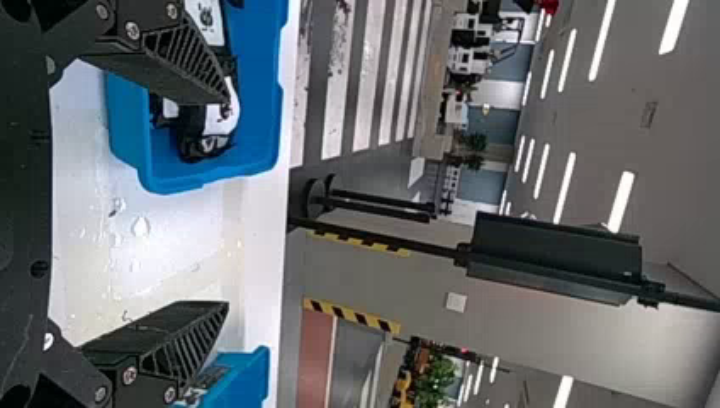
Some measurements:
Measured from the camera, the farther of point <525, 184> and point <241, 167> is point <525, 184>.
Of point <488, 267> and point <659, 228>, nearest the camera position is point <488, 267>.
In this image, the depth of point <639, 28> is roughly 4.27 m.
